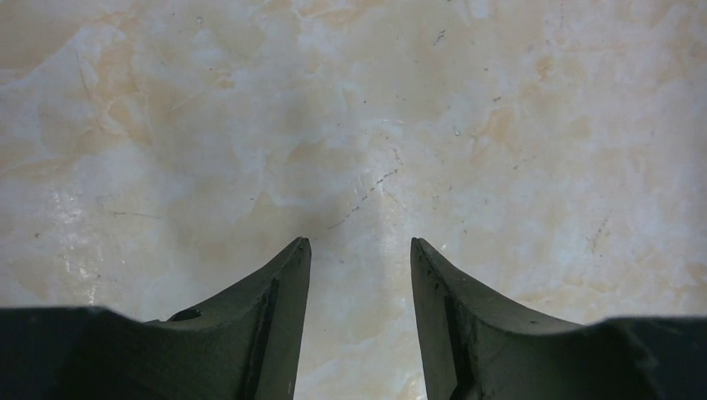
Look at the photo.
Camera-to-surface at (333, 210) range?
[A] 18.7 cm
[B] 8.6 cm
A
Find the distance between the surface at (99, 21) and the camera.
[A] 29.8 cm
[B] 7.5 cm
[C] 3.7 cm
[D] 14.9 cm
D
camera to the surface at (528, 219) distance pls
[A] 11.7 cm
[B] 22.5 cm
B
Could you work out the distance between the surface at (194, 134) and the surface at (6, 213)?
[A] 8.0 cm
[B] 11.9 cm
A
